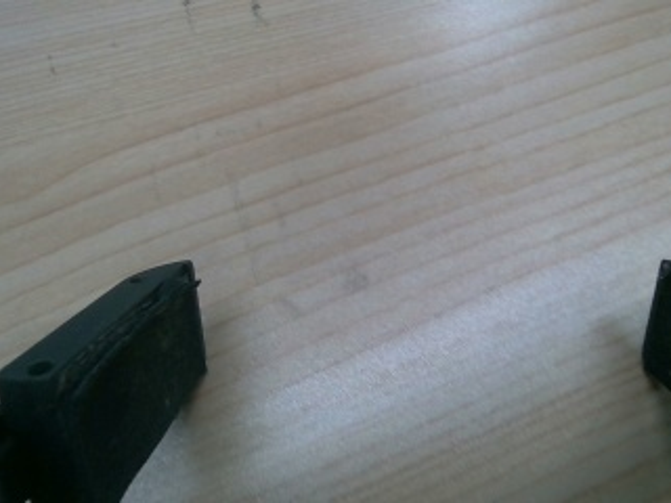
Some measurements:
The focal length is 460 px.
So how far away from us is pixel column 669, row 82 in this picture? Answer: 0.123 m
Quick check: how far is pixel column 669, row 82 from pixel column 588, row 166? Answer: 0.043 m
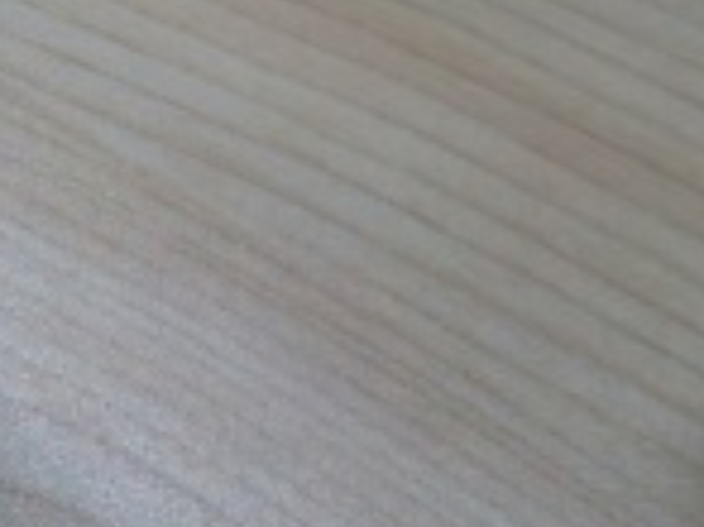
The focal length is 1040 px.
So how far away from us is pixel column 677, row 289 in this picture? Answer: 0.114 m
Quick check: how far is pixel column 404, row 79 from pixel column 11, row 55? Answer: 0.046 m
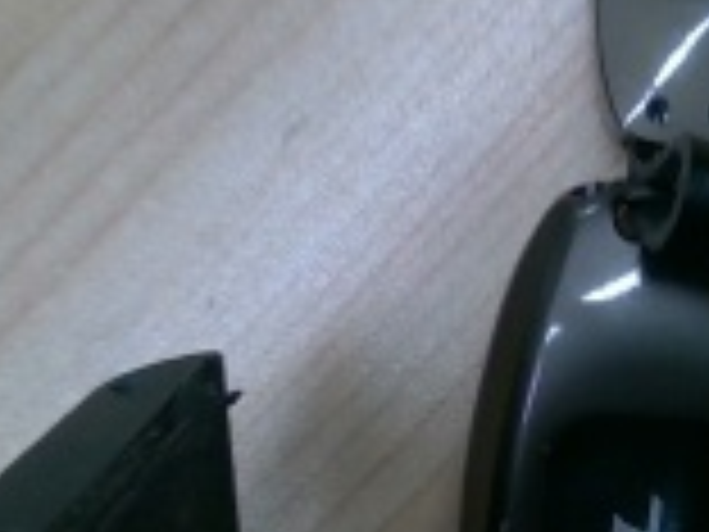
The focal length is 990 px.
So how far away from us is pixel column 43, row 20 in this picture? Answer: 0.129 m
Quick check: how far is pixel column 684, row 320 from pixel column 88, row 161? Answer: 0.074 m
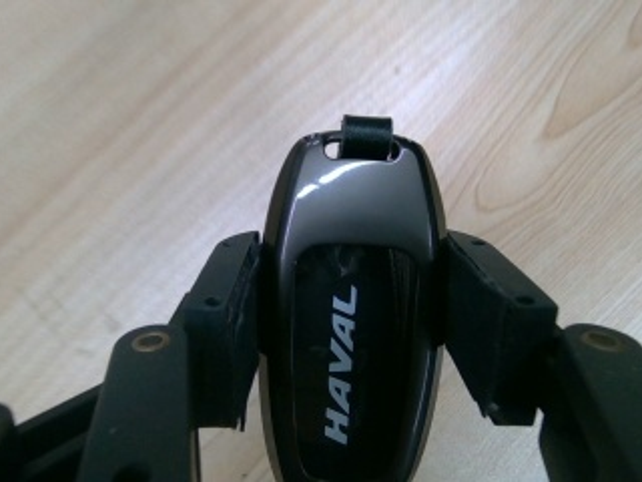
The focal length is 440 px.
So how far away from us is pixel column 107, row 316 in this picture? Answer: 0.179 m
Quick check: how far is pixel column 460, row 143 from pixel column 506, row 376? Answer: 0.131 m
